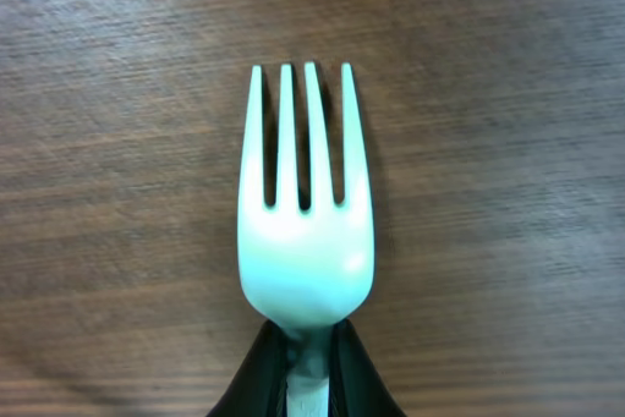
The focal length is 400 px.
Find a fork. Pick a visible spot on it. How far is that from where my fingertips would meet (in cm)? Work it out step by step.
Where the fingertips would meet: pixel (307, 338), depth ~ 9.5 cm
Fork: pixel (303, 246), depth ~ 7.8 cm
Ahead = object depth - fingertip depth = 7.8 - 9.5 = -1.7 cm
Right of the fingertips ~ -0.1 cm
Down from the fingertips ~ -2.4 cm
Total distance = sqrt(ahead**2 + right**2 + down**2) = sqrt((-1.7)**2 + (-0.1)**2 + (-2.4)**2) = 2.9 cm
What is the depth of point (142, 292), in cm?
9.1
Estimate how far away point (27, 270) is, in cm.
8.7
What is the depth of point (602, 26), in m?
0.067
